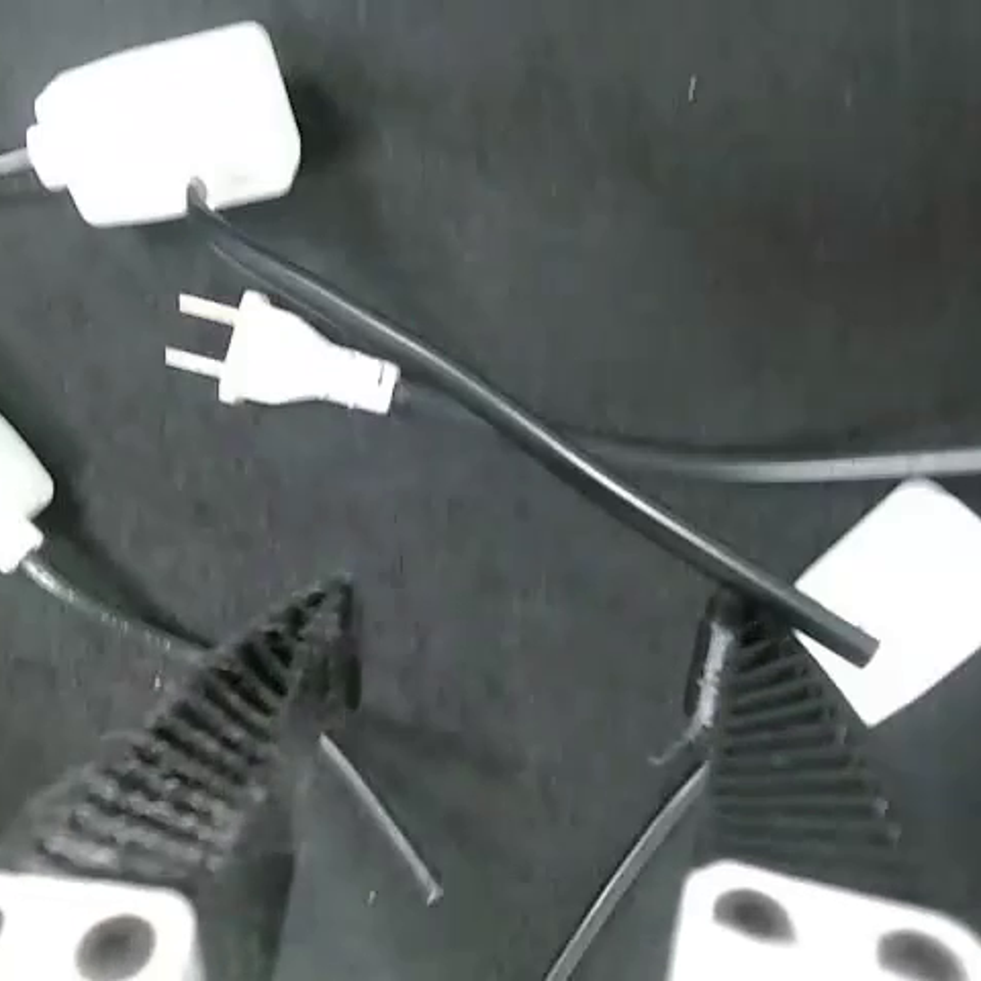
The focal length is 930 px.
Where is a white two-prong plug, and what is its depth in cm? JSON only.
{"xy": [283, 368], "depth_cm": 21.1}
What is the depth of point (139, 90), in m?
0.189
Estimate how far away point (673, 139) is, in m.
0.201
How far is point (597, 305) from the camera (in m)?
0.208
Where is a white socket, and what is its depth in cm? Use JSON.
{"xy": [168, 123], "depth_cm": 19.1}
